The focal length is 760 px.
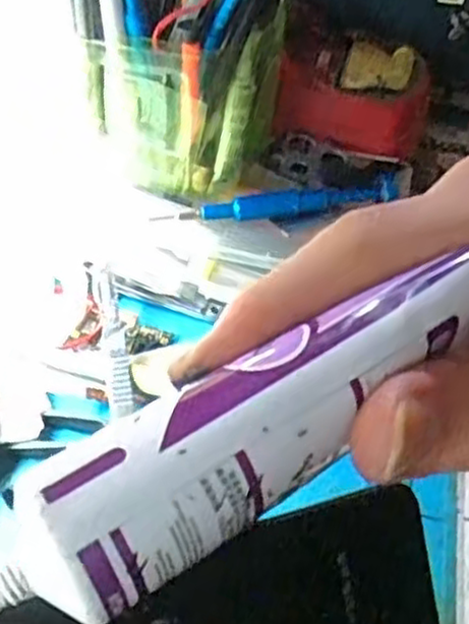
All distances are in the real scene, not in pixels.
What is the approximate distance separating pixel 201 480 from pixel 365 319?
4.4 cm

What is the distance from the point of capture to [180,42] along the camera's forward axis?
31.5cm

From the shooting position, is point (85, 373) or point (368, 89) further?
point (368, 89)

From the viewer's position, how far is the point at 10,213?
37.8cm

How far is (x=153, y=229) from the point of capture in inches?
14.10

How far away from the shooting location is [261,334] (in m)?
0.148

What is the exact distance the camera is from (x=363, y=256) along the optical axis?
0.505ft

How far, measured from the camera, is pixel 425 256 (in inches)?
6.04

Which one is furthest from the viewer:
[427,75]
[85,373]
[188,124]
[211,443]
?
[427,75]

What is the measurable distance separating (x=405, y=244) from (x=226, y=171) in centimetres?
21.9

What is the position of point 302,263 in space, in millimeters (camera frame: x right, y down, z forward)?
(13, -10, 153)

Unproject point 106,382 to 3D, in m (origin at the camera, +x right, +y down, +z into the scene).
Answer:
(-0.052, 0.028, 0.301)

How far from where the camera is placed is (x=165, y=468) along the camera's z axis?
0.411 ft

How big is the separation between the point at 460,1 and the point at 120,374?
0.308 metres

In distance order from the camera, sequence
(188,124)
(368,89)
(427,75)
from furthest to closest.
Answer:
(427,75) > (368,89) > (188,124)

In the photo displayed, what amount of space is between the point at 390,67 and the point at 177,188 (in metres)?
0.150

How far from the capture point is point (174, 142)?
352mm

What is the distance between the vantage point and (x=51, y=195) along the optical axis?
37.4 centimetres

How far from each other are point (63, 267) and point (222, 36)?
12.8 cm

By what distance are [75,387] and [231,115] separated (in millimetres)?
142

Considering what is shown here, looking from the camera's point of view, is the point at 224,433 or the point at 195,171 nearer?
the point at 224,433

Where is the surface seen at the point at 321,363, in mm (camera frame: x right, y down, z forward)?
(15, 9, 138)

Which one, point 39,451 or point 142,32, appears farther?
point 142,32
